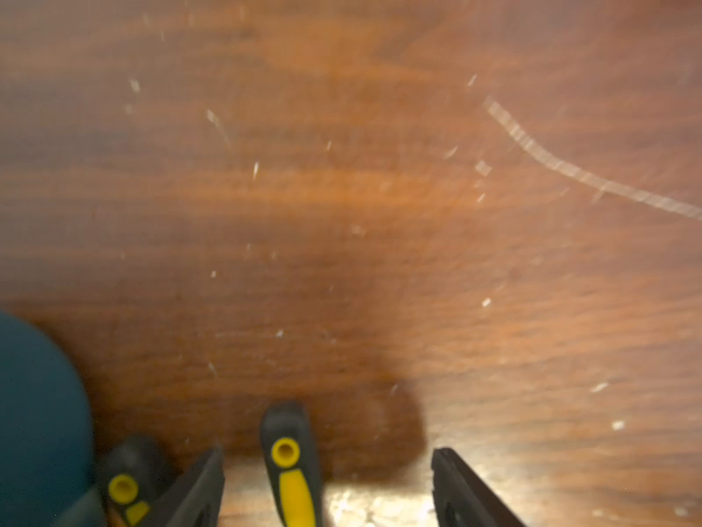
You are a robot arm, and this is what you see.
Can you measure the point at (246,28) to the point at (655,266)? Use centimeters. Use a full sentence. Answer: From the point at (246,28) to the point at (655,266) it is 16cm.
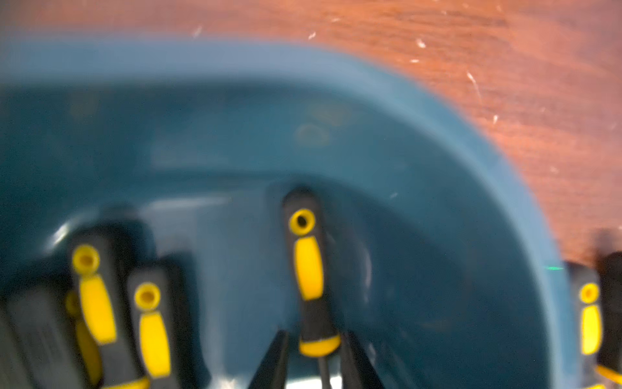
Can you measure the point at (438,92) to the point at (160,203)? Use centimeters. Use a full sentence. Answer: From the point at (438,92) to the point at (160,203) it is 13cm.
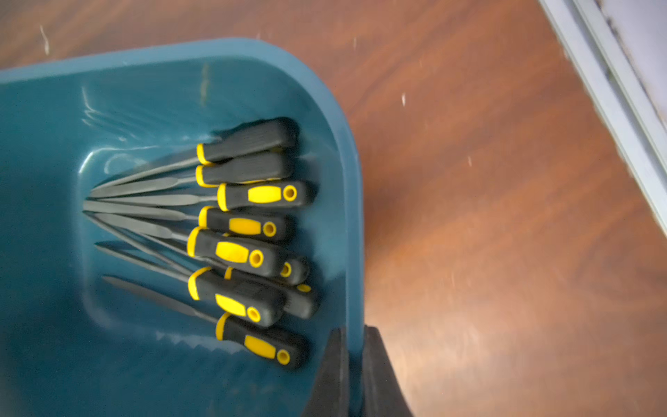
Can you measure the point at (111,304) to the point at (190,133)? Use centimeters. Use a full sentence. Answer: From the point at (111,304) to the point at (190,133) it is 13cm.
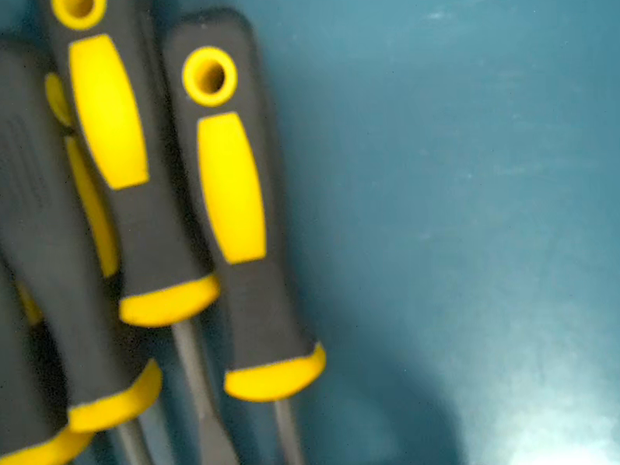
Can you measure the point at (292,173) to the point at (212,142)? Use centimeters. Use a full sentence. Answer: From the point at (292,173) to the point at (212,142) it is 2cm.
